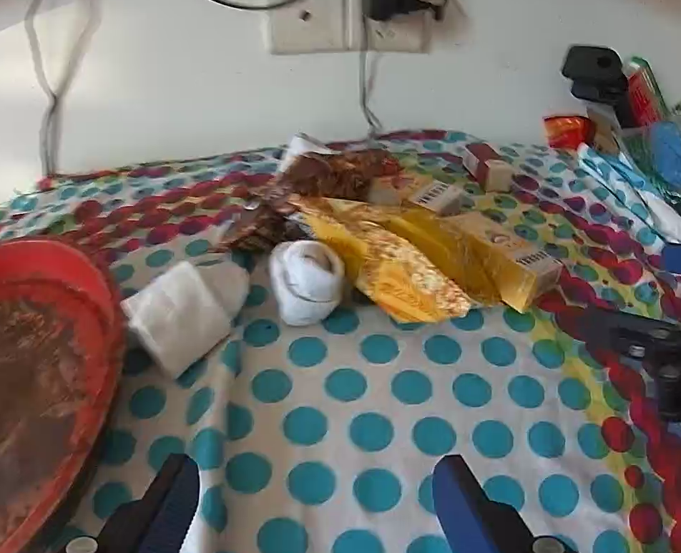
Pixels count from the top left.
Measured from the camera, the folded white cloth at (179, 319) is 237 millimeters away.
Pixel (433, 453) appears at a camera distance of 217 millimeters.
Between the rolled white sock at (307, 280) and pixel (551, 109), the greater distance from the camera belongs to pixel (551, 109).
From the viewpoint of this photo, pixel (530, 326) is 286 millimeters away.
